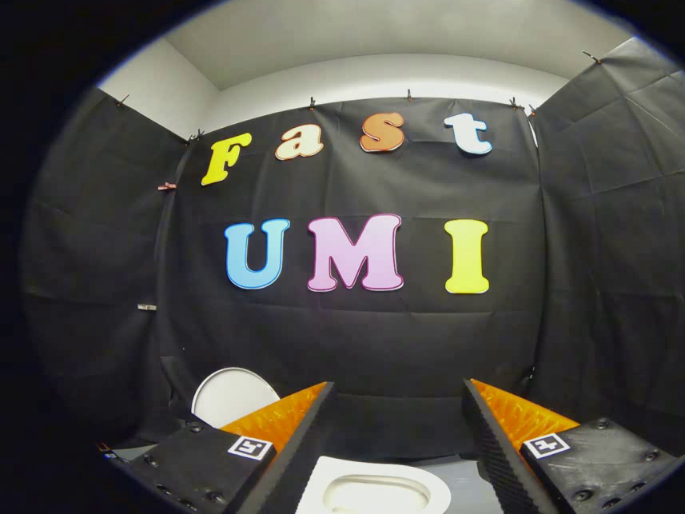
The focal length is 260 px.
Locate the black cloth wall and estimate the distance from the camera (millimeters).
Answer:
(364, 338), 900 millimeters

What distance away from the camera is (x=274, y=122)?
1.301m

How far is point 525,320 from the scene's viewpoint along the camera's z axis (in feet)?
2.553

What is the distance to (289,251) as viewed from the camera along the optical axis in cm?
105.9

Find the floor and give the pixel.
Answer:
[469,505]

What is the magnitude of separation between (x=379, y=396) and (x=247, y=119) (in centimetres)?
187.7

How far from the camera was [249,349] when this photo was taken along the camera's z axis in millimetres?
1022

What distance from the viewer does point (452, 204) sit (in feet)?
3.037

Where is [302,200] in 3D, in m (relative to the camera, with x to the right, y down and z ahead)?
(-0.180, -0.279, 1.105)

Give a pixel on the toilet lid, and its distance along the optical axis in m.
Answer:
(232, 395), 0.443 m

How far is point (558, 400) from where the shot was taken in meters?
0.584

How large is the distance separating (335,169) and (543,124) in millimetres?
978

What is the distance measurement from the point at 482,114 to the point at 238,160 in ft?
4.181

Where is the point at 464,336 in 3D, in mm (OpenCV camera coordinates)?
(426, 327, 817)

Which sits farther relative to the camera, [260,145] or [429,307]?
[260,145]

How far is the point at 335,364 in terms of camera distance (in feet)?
2.981

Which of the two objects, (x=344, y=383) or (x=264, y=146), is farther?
(x=264, y=146)

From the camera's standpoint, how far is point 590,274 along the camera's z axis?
579 millimetres

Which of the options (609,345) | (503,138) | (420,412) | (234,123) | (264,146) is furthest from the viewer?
(234,123)

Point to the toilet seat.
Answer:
(372, 497)

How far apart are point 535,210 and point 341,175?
0.829m
